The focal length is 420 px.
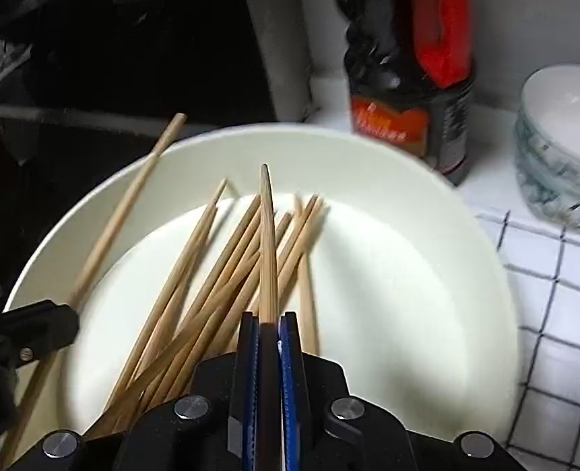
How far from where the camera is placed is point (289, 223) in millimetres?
295

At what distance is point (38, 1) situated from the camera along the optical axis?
37.8 cm

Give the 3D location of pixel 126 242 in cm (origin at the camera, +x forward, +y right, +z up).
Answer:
(30.1, -12.5, -0.6)

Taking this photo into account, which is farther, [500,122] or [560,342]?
[500,122]

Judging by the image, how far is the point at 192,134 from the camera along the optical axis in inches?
17.25

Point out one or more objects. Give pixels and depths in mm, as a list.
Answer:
- wide cream bowl [439, 258]: 243 mm
- dark sauce bottle [405, 16]: 228 mm

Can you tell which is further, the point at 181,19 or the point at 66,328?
the point at 181,19

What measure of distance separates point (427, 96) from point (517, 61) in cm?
12.2

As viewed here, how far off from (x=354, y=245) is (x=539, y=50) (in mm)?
231

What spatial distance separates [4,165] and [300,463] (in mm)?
335

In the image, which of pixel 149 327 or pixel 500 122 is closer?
pixel 149 327

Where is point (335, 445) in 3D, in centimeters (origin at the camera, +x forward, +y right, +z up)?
(7.5, 1.0, -4.2)

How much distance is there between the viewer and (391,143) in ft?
0.942

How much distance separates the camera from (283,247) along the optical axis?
0.907ft

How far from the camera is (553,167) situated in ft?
0.749

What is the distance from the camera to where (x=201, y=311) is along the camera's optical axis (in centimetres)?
25.1

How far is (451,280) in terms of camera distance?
0.768 ft

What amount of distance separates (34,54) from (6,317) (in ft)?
1.667
